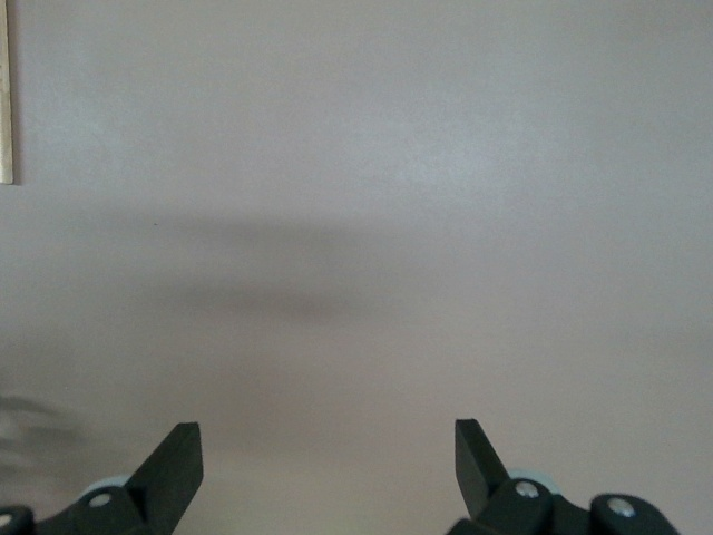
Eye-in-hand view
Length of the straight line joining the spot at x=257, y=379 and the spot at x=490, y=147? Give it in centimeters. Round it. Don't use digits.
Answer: Forty-three centimetres
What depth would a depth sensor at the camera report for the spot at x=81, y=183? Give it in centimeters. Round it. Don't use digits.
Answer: Fifty-five centimetres
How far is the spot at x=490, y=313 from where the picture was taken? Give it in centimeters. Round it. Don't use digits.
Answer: Fifty-seven centimetres
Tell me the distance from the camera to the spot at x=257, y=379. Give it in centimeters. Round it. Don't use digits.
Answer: Fifty-nine centimetres
